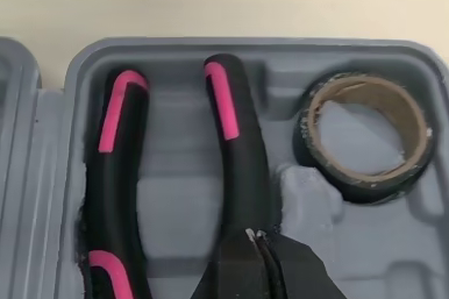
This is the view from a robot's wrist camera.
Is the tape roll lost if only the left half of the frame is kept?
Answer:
Yes.
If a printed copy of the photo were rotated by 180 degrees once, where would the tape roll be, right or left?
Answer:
Left.
